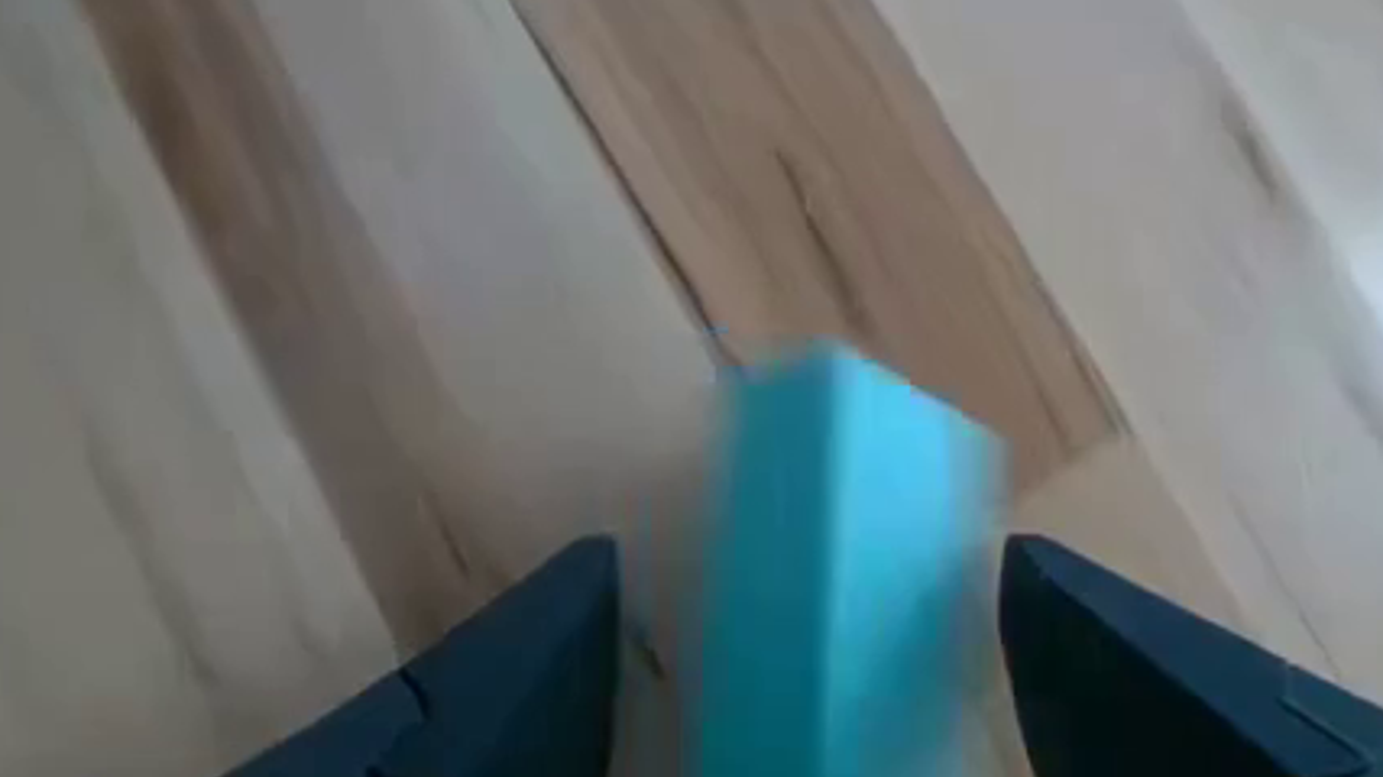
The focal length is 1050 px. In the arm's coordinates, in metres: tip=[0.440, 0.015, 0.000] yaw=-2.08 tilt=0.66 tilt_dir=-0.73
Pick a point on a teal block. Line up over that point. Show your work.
Teal block: at (837, 623)
Going straight down, the gripper lands at: (824, 581)
Error right in the image ~ -0.002 m
Error up in the image ~ -0.005 m
Image right, in the arm's axes = (cos(yaw), sin(yaw)) = (cos(-2.08), sin(-2.08)) = (-0.487, -0.873)
Image up, in the arm's axes = (-sin(yaw), cos(yaw)) = (0.873, -0.487)
Move = error right * image right + error up * image up = -0.002 * (-0.487, -0.873) + (-0.005) * (0.873, -0.487) = (-0.003, 0.004) m
New position = tip + move = (0.440, 0.015) + (-0.003, 0.004) = (0.437, 0.019) m
Distance to move = sqrt((-0.003)**2 + 0.004**2) = 0.005 m
Lined up to begin with (within 0.02 m)? 0.005 < 0.02, so yes
